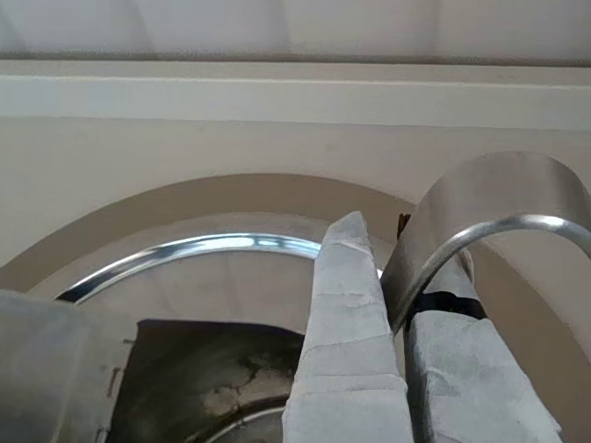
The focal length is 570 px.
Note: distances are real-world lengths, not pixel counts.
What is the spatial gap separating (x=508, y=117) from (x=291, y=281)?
14.4 cm

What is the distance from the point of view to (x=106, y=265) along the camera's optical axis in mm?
276

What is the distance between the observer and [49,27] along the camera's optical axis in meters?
0.33

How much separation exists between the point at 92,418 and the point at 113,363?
0.080ft

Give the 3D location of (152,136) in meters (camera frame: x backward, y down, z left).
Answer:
(-0.329, -0.047, 0.079)

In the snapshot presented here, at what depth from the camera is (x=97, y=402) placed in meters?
0.23

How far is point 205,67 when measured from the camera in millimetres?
318

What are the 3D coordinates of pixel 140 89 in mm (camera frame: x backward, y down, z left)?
(-325, -72, 85)

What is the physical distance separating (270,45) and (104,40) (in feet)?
0.31

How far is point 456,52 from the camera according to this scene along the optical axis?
0.966 ft

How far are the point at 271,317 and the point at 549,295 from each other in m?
0.13

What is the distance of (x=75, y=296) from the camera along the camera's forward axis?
10.69 inches

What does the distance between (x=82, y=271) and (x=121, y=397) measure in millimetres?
68

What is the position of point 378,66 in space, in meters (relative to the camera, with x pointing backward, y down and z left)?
(-0.302, -0.082, -0.045)

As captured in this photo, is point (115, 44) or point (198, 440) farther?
point (115, 44)

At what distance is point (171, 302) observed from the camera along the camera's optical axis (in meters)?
0.27

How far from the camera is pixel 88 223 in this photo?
0.30m

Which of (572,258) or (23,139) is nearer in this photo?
(572,258)

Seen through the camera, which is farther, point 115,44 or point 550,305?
point 115,44

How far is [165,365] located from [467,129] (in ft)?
0.64

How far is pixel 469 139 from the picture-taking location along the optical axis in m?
0.30
